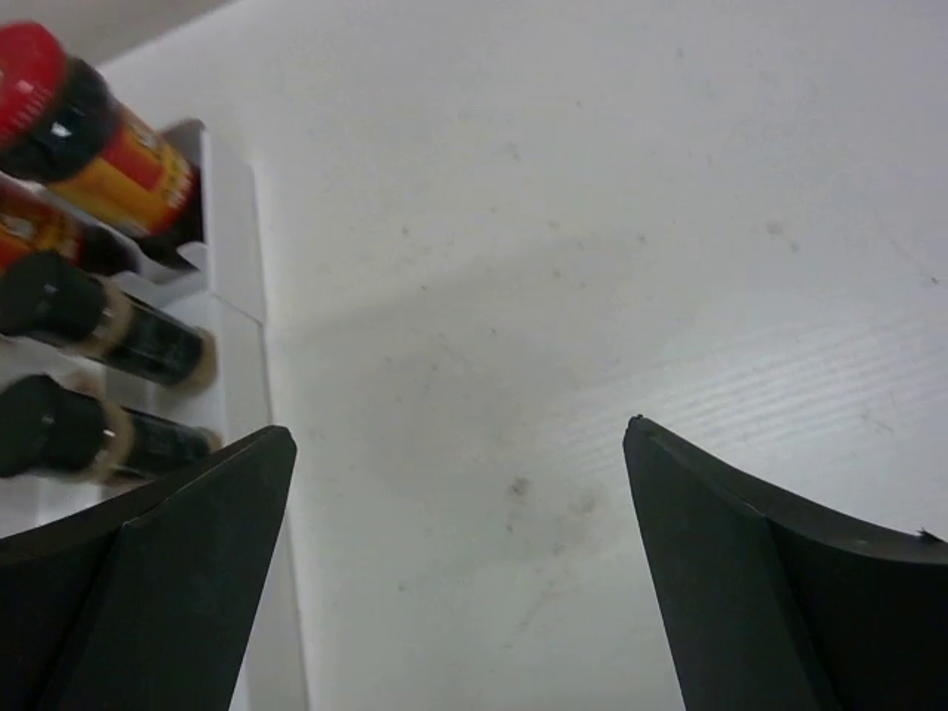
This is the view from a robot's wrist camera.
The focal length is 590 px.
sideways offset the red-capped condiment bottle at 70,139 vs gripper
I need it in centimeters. 18 centimeters left
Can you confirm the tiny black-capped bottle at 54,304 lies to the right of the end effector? no
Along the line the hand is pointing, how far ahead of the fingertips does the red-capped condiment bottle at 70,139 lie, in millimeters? 170 millimeters
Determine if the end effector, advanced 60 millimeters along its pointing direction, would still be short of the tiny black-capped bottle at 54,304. yes
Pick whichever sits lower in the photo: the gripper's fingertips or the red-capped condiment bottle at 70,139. the gripper's fingertips
